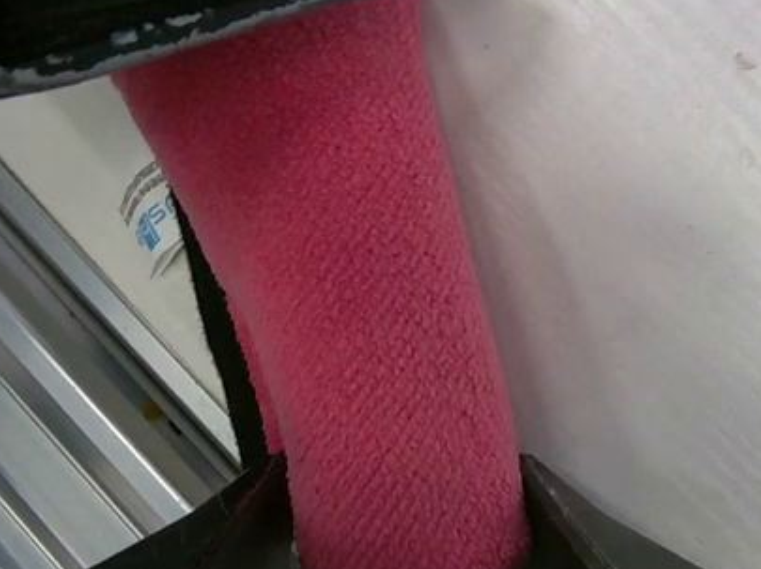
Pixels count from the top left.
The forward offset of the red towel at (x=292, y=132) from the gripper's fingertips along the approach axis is 2.3 cm.
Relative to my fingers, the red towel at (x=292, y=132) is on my left.
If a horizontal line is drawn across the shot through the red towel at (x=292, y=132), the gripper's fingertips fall below it.
